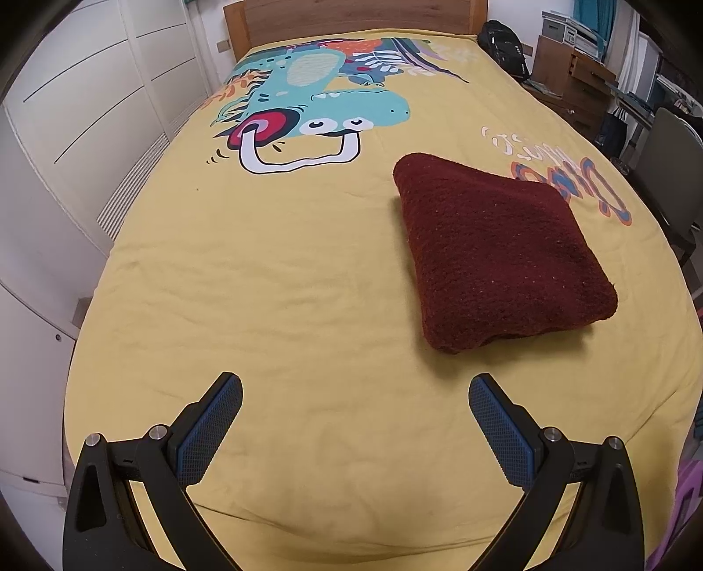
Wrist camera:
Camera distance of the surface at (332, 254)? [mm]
338 millimeters
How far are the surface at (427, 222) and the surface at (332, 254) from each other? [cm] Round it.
13 centimeters
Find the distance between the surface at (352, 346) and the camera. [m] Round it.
0.28 meters
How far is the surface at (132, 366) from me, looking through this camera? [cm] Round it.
28 centimeters
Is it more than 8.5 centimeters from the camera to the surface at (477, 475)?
yes
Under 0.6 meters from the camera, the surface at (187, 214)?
yes
